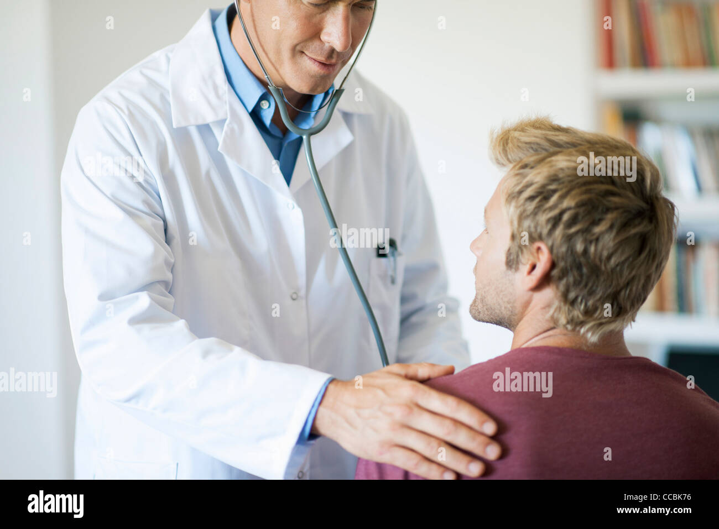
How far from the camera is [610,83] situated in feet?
6.39

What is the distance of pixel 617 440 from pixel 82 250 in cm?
78

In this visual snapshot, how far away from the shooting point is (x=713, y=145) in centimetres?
198

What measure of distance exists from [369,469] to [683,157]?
164 centimetres

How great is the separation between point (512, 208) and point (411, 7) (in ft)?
4.58

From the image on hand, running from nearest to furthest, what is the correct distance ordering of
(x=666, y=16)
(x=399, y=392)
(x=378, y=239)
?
(x=399, y=392) → (x=378, y=239) → (x=666, y=16)

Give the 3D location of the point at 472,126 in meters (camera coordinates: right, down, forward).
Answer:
(0.38, -0.46, 2.11)

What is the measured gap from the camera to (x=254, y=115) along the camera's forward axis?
1.15m

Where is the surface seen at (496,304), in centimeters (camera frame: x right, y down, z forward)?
(21, 6, 95)

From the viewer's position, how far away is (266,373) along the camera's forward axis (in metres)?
0.84

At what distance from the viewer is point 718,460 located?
0.80 meters

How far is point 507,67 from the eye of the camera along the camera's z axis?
2072 mm

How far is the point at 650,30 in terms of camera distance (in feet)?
6.45

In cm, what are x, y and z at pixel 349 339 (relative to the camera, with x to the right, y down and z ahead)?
(-2, 14, 122)

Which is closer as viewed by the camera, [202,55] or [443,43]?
[202,55]

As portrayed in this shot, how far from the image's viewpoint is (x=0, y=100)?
1.51 m

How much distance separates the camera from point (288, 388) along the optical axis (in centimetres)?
83

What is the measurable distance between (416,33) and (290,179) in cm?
114

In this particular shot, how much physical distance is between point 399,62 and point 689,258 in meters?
1.14

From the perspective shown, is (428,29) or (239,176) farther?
(428,29)

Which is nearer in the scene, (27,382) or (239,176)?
(239,176)

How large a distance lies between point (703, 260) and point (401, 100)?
3.61 ft

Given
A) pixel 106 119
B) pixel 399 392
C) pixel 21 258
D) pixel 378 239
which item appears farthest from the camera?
pixel 21 258
